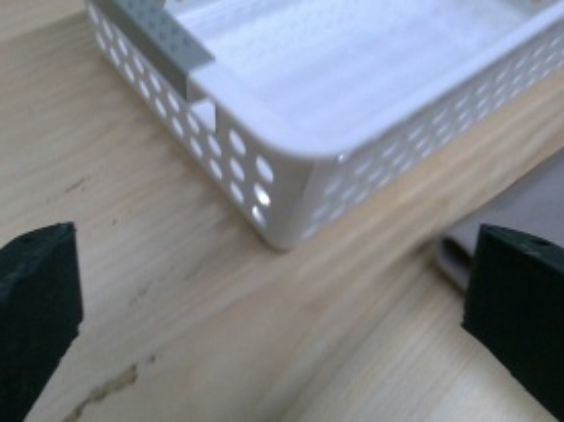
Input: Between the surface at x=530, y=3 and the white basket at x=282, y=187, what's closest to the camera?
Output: white basket at x=282, y=187
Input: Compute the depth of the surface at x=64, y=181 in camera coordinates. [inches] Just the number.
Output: 7.3
